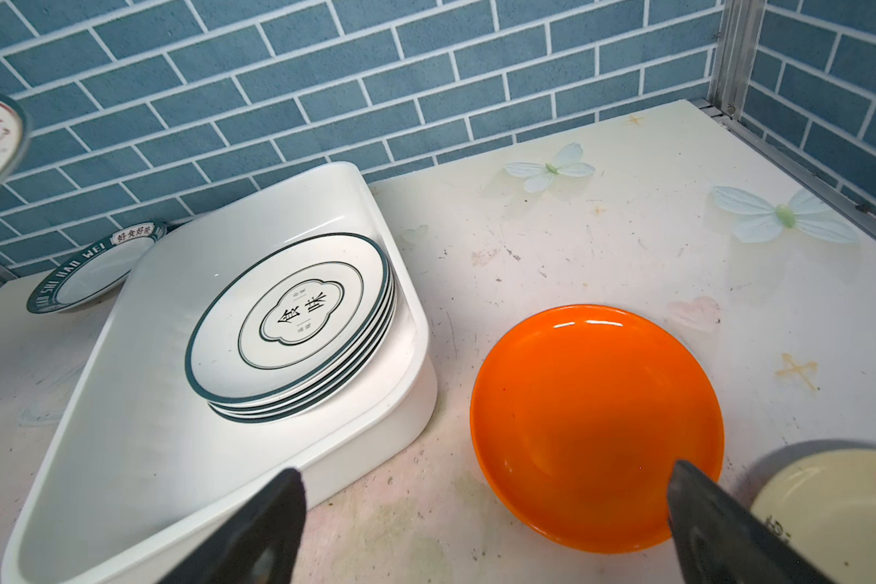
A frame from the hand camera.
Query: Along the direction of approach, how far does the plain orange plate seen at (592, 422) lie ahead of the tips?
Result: That'd be 111 millimetres.
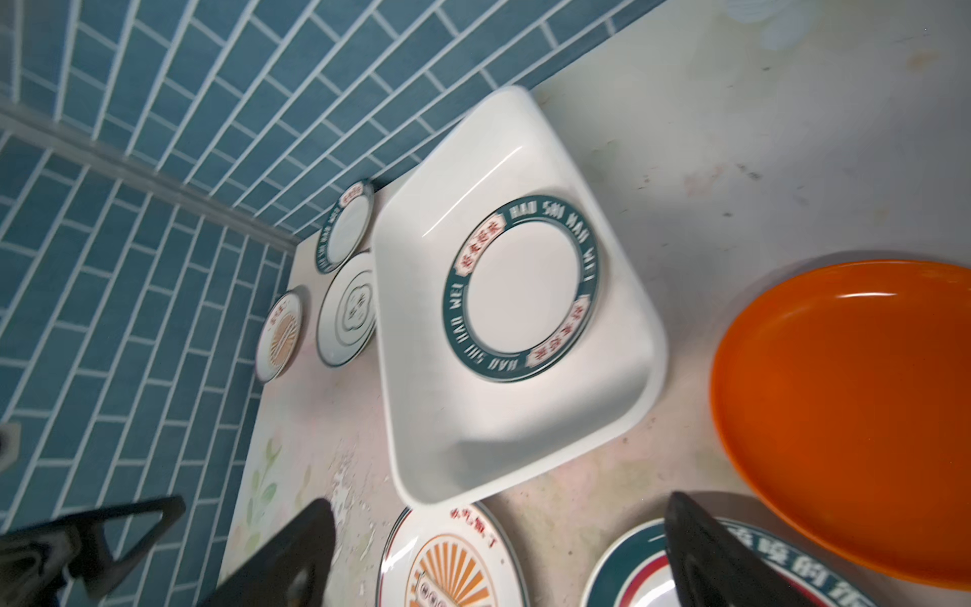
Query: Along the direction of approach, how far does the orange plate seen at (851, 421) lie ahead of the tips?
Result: That'd be 84 millimetres.
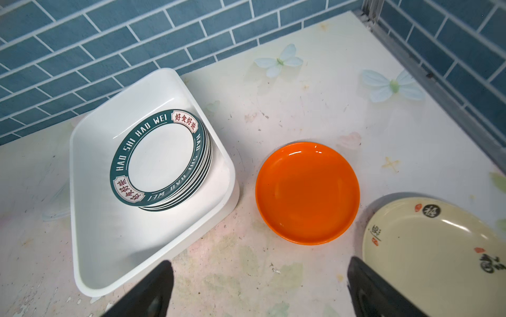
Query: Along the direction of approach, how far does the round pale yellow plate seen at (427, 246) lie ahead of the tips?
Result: That'd be 93 millimetres.
